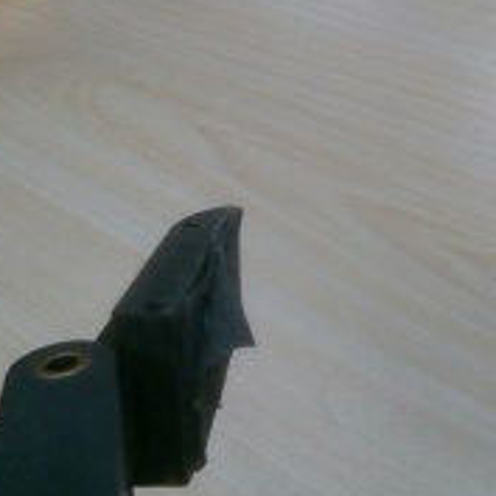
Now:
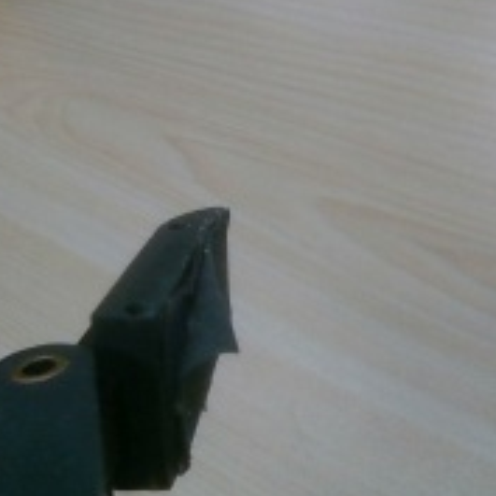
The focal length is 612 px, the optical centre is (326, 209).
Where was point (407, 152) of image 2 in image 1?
[432, 158]
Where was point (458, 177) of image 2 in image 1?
[481, 185]
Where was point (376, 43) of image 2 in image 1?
[402, 51]
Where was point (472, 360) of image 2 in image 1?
[493, 357]
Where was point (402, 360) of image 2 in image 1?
[427, 353]
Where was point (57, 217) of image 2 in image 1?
[88, 197]
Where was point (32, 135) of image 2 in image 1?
[61, 116]
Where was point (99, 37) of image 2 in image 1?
[127, 24]
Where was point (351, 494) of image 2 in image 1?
[379, 476]
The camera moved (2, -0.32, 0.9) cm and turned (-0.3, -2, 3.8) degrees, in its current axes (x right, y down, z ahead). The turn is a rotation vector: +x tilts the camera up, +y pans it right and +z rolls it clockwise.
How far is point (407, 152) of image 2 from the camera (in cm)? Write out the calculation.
In image 1: (432, 158)
Lens distortion: small
With the camera's turn undone = (432, 158) rotated by (0.3, 2, -3.8) degrees = (450, 147)
Disparity in x = 450 - 407 = 43 px
Pixels from centre = 450 - 326 = 124 px
Depth = (focal length * move right - pixels from centre * move ahead) / disparity = (612 * 2 - 124 * 0.9) / 43 = (1224 - 111.6) / 43 = 1112.4 / 43 = 25.9 cm
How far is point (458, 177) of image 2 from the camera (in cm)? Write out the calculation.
In image 1: (481, 185)
Lens distortion: small
With the camera's turn undone = (481, 185) rotated by (0.3, 2, -3.8) degrees = (502, 171)
Disparity in x = 502 - 458 = 44 px
Pixels from centre = 502 - 326 = 176 px
Depth = (focal length * move right - pixels from centre * move ahead) / disparity = (612 * 2 - 176 * 0.9) / 44 = (1224 - 158.4) / 44 = 1065.6 / 44 = 24.2 cm
